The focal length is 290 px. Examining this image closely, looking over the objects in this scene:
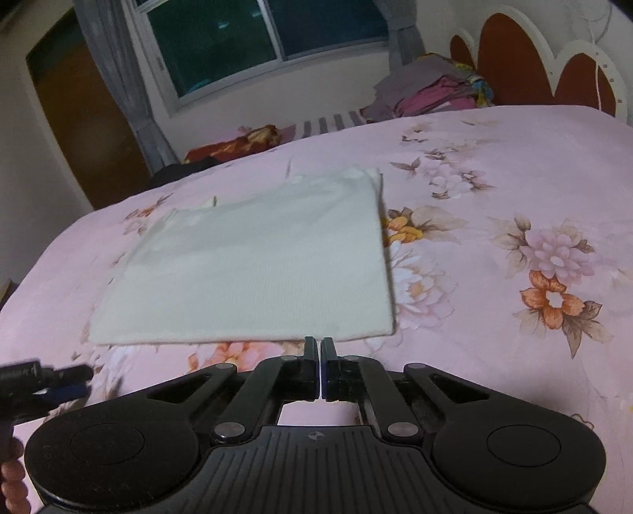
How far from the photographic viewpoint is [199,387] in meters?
0.074

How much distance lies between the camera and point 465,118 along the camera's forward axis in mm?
503

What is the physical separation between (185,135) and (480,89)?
1.923 meters

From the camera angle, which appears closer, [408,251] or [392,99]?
[408,251]

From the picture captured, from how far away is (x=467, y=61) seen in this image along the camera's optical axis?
4.055 feet

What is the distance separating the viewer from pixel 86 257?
498mm

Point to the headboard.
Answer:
(514, 51)

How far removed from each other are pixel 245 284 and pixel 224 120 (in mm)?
1952

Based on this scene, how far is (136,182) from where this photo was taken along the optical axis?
1.996m

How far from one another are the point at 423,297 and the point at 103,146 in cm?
259.4

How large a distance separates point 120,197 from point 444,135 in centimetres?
255.8

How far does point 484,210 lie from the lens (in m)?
0.292

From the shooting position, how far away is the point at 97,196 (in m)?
2.058

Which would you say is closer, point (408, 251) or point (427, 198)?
point (408, 251)

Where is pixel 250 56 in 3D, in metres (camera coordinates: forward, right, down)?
(1.561, -0.449, -1.468)

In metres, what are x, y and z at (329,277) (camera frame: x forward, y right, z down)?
(0.270, 0.011, 0.004)

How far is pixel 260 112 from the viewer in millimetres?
1785

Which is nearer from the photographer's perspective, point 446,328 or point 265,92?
point 446,328
